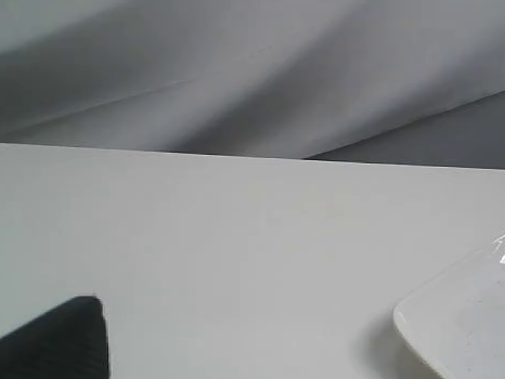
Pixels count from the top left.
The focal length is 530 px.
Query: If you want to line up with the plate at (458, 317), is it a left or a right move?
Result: Right.
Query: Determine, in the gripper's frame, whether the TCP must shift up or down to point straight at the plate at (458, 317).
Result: Down.
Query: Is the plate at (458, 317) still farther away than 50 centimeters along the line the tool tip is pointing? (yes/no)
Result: No.
